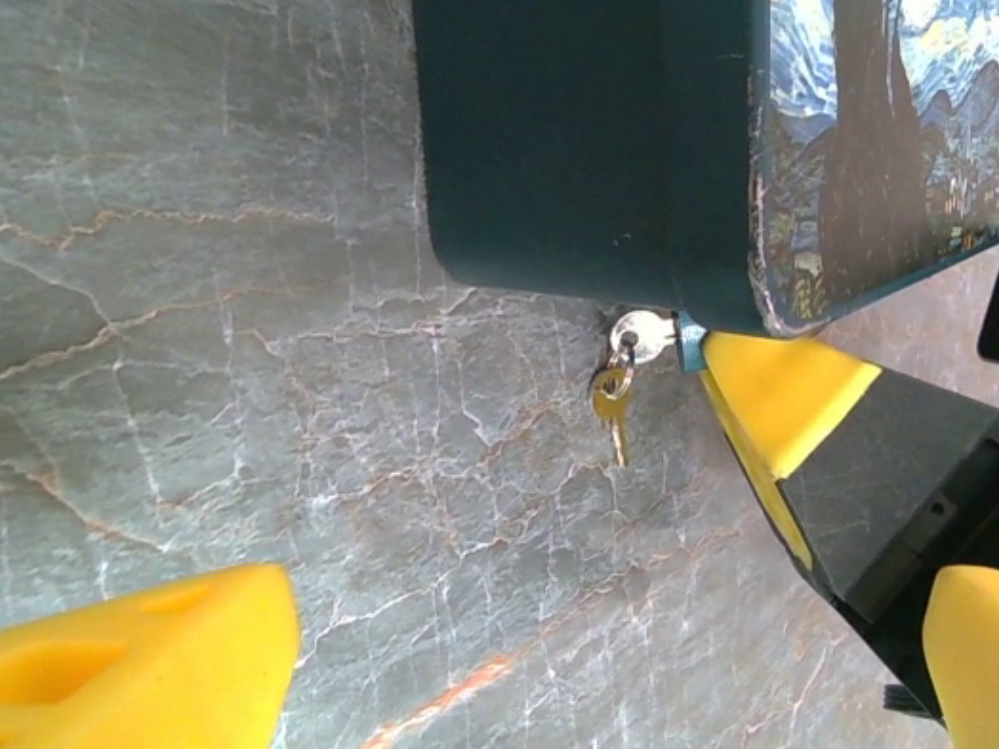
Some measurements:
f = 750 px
Along the tool axis, the key at (612, 384) sits beyond the tool tip by 10.4 cm.
